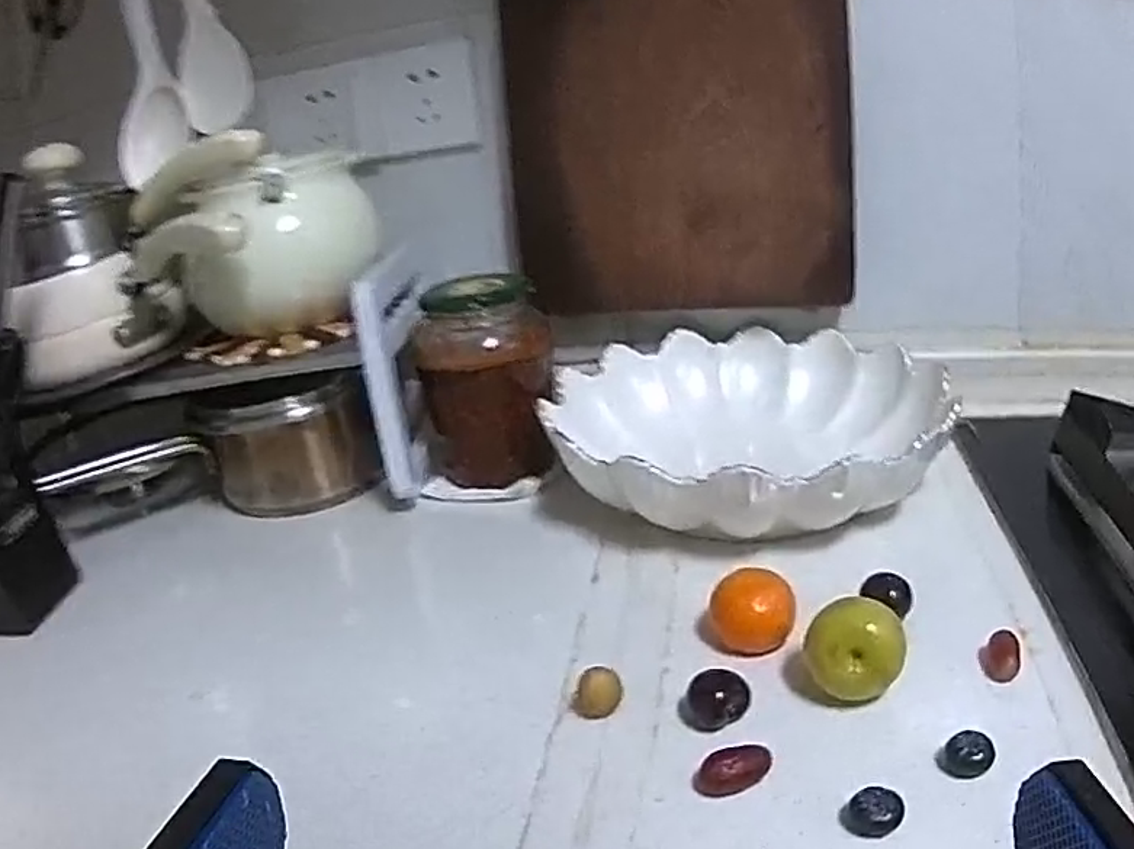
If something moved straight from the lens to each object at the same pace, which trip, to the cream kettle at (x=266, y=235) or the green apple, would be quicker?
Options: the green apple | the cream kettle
the green apple
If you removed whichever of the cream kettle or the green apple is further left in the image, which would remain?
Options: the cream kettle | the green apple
the green apple
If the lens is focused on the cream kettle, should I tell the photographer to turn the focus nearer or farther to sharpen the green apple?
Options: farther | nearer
nearer
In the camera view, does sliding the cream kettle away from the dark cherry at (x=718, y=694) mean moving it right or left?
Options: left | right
left
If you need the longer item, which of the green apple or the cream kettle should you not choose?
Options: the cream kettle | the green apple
the green apple
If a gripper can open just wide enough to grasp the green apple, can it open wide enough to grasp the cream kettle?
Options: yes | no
no
